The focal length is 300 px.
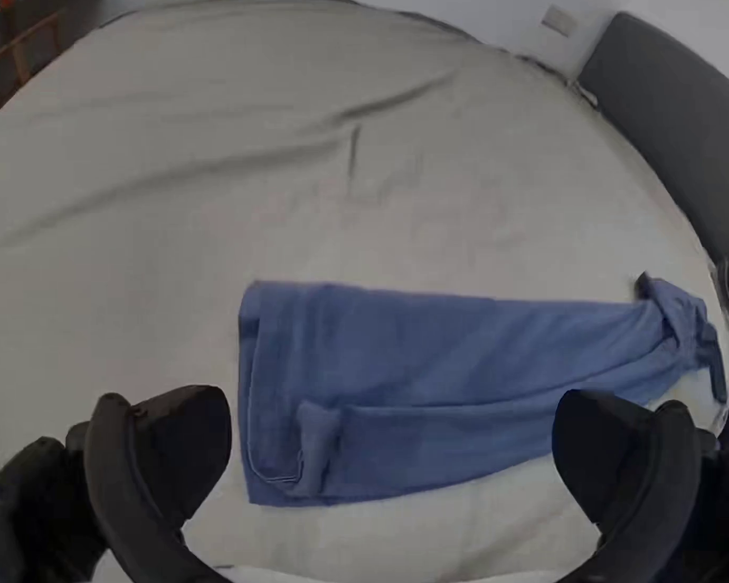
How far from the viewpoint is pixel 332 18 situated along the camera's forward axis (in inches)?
28.75

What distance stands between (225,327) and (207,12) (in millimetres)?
1196

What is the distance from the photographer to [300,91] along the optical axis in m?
0.474

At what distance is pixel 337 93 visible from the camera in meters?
0.495

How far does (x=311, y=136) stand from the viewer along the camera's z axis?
1.344 ft

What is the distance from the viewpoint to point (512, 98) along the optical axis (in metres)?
0.686

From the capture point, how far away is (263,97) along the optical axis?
17.35 inches

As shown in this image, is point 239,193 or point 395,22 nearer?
point 239,193

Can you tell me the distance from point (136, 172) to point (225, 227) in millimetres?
176

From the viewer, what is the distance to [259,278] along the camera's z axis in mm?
286

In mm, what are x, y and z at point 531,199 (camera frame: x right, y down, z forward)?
(299, -159, 465)

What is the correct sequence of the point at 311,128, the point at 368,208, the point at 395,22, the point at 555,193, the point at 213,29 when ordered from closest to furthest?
the point at 368,208
the point at 311,128
the point at 555,193
the point at 213,29
the point at 395,22

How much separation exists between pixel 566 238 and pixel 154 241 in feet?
1.983

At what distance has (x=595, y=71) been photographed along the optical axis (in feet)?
2.815

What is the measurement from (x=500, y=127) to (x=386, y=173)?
0.395 metres

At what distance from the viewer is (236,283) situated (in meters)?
0.279

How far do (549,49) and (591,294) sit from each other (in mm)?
1290

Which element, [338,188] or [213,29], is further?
[213,29]

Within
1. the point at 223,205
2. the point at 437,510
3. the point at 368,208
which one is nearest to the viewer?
the point at 437,510

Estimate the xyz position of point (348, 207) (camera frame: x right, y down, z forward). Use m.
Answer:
(-0.021, -0.102, 0.357)

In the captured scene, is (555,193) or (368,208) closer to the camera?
(368,208)

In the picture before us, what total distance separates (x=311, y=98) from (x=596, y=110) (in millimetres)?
1325

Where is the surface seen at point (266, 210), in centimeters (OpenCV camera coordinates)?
(-11.4, -9.1, 32.7)
